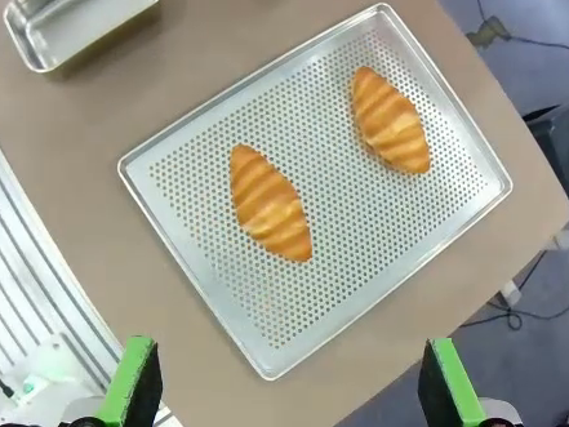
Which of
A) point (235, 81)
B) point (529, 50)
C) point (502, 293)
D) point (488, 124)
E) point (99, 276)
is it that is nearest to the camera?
point (99, 276)

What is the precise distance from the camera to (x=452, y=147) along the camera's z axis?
578 millimetres

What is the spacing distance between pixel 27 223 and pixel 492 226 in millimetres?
659

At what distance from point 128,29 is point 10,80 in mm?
171

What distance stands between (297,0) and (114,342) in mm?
536

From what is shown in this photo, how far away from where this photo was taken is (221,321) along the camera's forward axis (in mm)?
509

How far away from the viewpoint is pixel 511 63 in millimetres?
1616

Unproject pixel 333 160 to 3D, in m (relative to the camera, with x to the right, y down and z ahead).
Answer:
(0.058, -0.063, 0.554)

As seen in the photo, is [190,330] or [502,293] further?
[502,293]

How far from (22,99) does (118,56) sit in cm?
13.4

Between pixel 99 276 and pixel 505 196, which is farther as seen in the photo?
pixel 505 196

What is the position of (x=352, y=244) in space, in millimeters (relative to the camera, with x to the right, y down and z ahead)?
(81, 37, 548)

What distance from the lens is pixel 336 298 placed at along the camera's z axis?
53.9 centimetres

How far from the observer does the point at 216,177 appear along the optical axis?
0.534m

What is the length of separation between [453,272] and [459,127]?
0.628ft

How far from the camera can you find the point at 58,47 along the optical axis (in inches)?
20.33

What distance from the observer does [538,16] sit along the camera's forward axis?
1661 mm

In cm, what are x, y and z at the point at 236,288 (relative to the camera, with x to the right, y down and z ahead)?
(-5.4, 8.5, 52.6)

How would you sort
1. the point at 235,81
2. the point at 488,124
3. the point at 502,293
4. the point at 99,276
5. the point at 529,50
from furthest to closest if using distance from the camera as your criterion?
the point at 529,50 → the point at 502,293 → the point at 488,124 → the point at 235,81 → the point at 99,276

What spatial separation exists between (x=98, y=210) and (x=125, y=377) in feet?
1.445

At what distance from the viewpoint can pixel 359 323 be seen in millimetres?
542

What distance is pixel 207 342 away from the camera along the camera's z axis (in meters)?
0.518

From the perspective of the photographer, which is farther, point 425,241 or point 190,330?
point 425,241
